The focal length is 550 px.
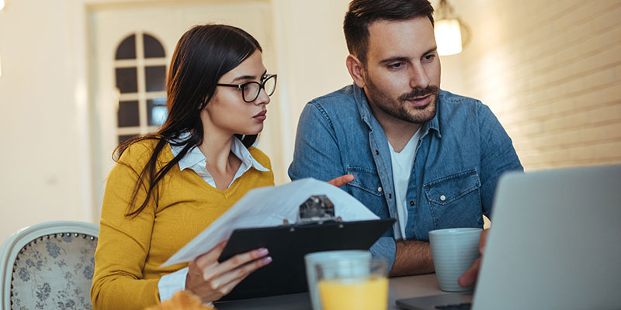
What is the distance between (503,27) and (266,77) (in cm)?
196

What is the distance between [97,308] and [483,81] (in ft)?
9.22

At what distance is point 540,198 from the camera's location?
0.63 metres

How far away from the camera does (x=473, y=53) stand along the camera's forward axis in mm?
3516

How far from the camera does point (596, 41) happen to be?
7.23 ft

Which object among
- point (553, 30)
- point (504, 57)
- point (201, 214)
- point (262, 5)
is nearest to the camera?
point (201, 214)

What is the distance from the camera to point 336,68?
3.59m

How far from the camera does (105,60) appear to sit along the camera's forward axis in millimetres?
3650

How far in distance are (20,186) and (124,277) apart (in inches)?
110

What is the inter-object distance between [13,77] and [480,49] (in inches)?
115

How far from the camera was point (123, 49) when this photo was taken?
367 cm

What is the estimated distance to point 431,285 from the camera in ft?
3.36

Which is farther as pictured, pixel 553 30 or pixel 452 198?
pixel 553 30

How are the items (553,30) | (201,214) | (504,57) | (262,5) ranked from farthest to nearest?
1. (262,5)
2. (504,57)
3. (553,30)
4. (201,214)

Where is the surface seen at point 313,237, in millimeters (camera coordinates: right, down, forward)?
(5, 117, 786)

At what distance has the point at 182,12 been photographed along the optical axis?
3.67 meters

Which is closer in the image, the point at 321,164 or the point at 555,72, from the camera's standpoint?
the point at 321,164

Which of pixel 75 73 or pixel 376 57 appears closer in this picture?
pixel 376 57

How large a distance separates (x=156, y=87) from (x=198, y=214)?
2.51 m

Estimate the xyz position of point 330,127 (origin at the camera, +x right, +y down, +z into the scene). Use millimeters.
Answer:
(54, -76, 1527)

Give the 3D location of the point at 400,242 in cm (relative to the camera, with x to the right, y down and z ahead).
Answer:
(20, 20, 126)

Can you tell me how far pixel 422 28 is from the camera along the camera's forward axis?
4.83 feet

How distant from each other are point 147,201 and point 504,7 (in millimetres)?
2442
